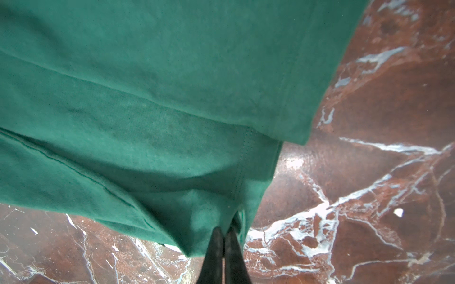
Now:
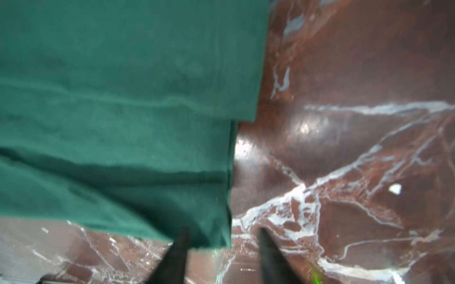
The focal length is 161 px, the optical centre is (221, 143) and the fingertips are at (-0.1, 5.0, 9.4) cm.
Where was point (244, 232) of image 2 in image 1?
[264, 246]
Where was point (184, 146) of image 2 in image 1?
[232, 159]
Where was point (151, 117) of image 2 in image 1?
[210, 131]
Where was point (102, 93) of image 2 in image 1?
[185, 105]
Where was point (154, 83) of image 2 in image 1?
[232, 106]
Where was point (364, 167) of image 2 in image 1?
[377, 191]
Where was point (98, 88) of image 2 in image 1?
[182, 101]
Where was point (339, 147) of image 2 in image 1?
[360, 173]
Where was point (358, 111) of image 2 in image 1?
[377, 146]
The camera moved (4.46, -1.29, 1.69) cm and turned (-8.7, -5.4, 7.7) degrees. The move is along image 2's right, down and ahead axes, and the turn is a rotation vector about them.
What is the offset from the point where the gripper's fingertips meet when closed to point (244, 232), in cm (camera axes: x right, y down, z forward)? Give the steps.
Match in image 1: (264, 246)
Lens distortion: small
With the camera's turn undone = (264, 246) rotated by (8.7, 5.4, -7.7) degrees = (288, 210)
Parallax in x = 288 - 244 = 44 px
Pixels from centre = 288 - 221 = 67 px
Depth = (focal length * move right - pixels from centre * move ahead) / parallax = (161 * 4.46 - 67 * 1.69) / 44 = (718.06 - 113.23) / 44 = 604.83 / 44 = 13.7 cm
Right of the camera ≈ 2.0 cm
Down from the camera ≈ 7.1 cm
From the fingertips = (right, down, depth) - fingertips = (2.0, 7.1, 13.7) - (-0.1, 5.0, 9.4) = (2.1, 2.1, 4.3) cm
Between the fingers? no
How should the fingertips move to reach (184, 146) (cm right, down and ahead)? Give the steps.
Match in image 1: (232, 159)
Lens distortion: small
With the camera's turn undone = (232, 159) rotated by (8.7, 5.4, -7.7) degrees = (248, 132)
Parallax in x = 248 - 184 = 64 px
Pixels from centre = 248 - 221 = 27 px
Depth = (focal length * move right - pixels from centre * move ahead) / parallax = (161 * 4.46 - 27 * 1.69) / 64 = (718.06 - 45.63) / 64 = 672.43 / 64 = 10.5 cm
Right of the camera = (x - centre x) * depth / focal length = (184 - 221) * 10.5 / 161 = -2.4 cm
Down from the camera = (y - centre y) * depth / focal length = (146 - 143) * 10.5 / 161 = 0.2 cm
From the fingertips = (right, down, depth) - fingertips = (-2.4, 0.2, 10.5) - (-0.1, 5.0, 9.4) = (-2.3, -4.8, 1.1) cm
Between the fingers? no
